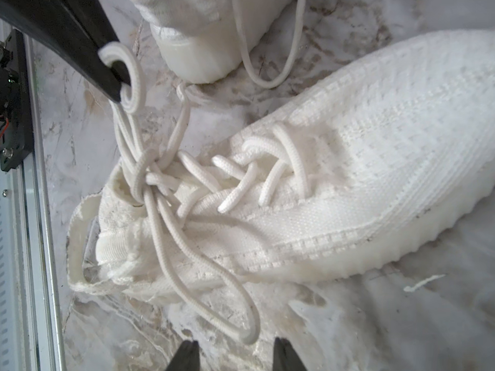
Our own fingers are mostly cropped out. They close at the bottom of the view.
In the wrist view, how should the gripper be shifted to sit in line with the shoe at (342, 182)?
The move is 4.5 cm right and 4.7 cm up.
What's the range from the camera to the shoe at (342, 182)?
About 11.0 cm.
